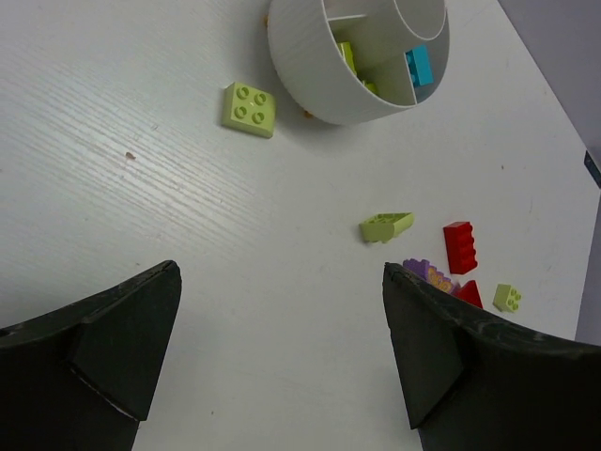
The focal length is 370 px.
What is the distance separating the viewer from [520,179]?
0.59 metres

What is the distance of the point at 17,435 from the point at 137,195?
8.80 inches

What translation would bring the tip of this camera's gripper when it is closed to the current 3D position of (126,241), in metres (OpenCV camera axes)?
(-0.117, -0.008, 0.118)

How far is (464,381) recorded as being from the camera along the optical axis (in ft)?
0.26

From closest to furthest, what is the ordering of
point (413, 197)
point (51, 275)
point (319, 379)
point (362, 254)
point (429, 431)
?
point (429, 431)
point (51, 275)
point (319, 379)
point (362, 254)
point (413, 197)

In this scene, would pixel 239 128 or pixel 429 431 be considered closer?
pixel 429 431

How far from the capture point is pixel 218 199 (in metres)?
0.31

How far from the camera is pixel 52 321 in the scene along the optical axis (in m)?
0.09

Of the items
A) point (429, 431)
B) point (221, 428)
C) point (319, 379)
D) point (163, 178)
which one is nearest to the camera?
point (429, 431)

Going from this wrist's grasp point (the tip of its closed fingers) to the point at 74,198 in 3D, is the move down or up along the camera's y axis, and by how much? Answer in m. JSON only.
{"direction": "up", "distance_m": 0.037}

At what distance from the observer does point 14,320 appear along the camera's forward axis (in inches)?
9.12

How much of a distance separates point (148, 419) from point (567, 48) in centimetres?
75.9

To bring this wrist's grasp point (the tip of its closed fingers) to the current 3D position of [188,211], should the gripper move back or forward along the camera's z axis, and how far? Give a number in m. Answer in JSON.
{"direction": "forward", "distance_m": 0.144}

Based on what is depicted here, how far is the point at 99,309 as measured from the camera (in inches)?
3.66

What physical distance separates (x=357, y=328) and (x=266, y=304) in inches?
4.64

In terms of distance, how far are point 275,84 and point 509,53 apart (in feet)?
1.47

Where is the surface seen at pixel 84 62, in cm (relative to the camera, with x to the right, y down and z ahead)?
(-14.4, -11.5, 25.2)

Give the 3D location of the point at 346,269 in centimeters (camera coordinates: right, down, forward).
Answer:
(5.6, 4.2, 38.6)

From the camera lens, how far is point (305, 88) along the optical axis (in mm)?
303

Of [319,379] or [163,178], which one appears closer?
[163,178]

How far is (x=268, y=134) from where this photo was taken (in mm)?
323

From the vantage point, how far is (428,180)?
461 mm

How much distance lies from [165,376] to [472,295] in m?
0.39

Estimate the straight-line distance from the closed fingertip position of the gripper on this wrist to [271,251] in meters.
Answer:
0.19

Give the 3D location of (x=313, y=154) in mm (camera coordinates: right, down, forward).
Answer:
(19, -73, 361)

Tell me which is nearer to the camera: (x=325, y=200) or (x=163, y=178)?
(x=163, y=178)

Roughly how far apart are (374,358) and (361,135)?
0.24 m
